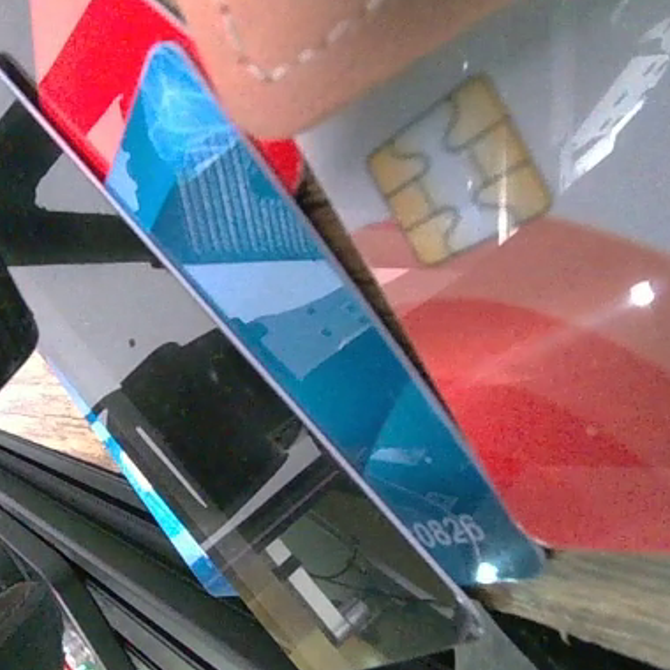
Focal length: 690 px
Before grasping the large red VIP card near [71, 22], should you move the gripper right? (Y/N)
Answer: N
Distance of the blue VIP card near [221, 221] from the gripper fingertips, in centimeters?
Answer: approximately 5.8 cm
